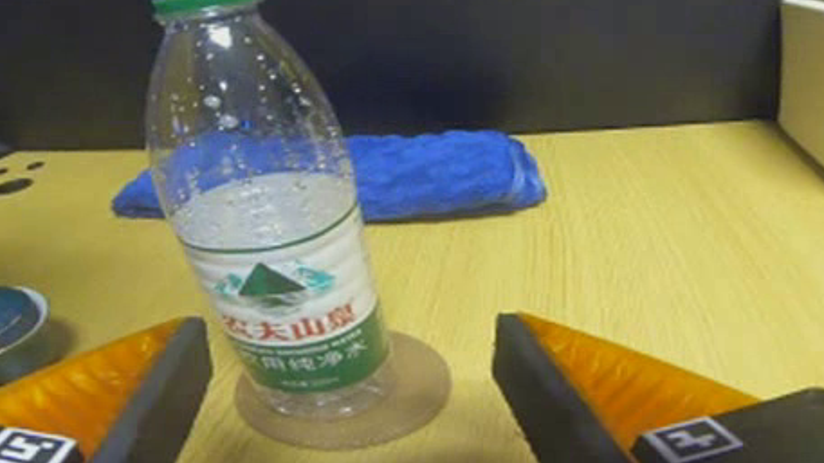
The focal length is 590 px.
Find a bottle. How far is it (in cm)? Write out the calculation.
Position in the image: (267, 213)
Endpoints: (164, 215), (353, 168)
Size in pixels = sqrt((353 - 164)^2 + (215 - 168)^2) = 195 px
Physical size ≈ 6.6 cm
Depth = focal length * physical size / size in pixels = 590 * 6.6 / 195 = 20.0 cm
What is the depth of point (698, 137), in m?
0.513
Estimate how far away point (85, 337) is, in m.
0.336
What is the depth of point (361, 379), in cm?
23.0
